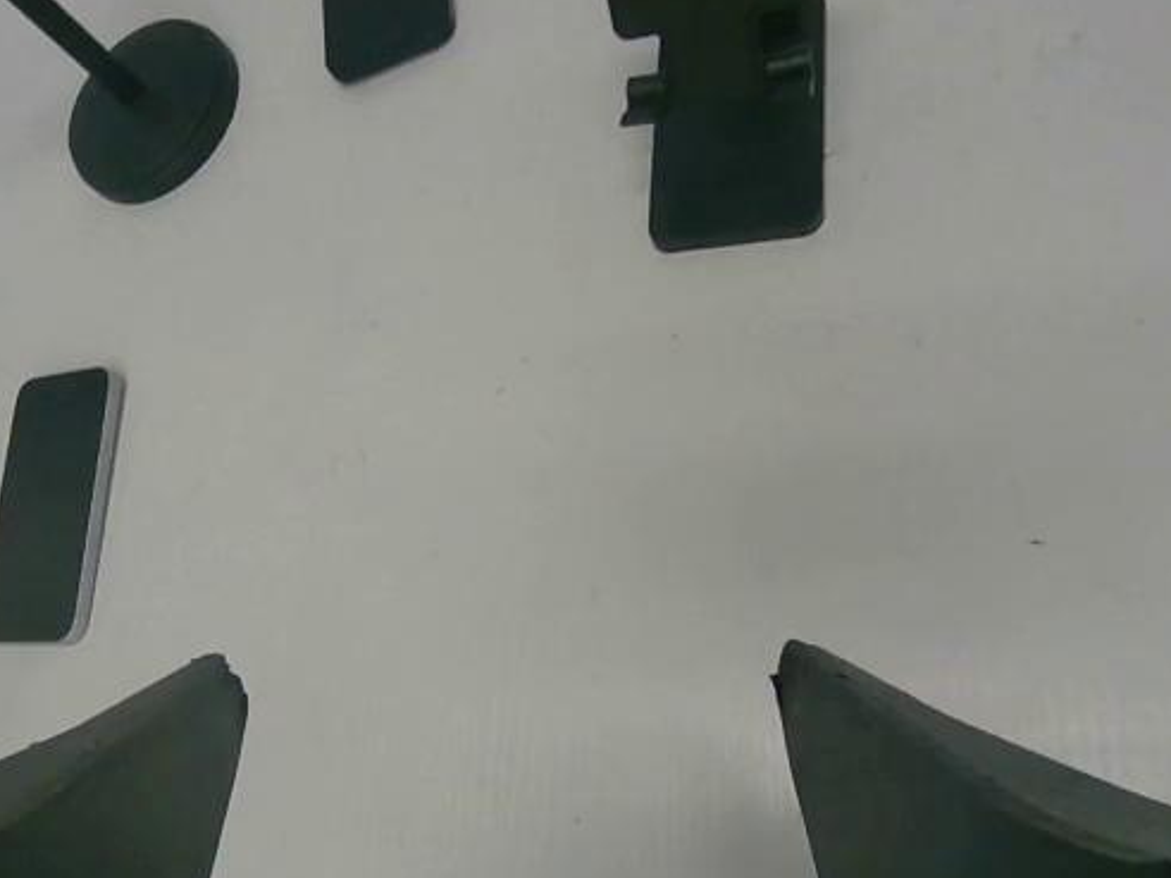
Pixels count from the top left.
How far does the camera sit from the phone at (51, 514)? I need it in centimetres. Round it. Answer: 48 centimetres.
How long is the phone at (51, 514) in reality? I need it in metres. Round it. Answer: 0.14 metres.
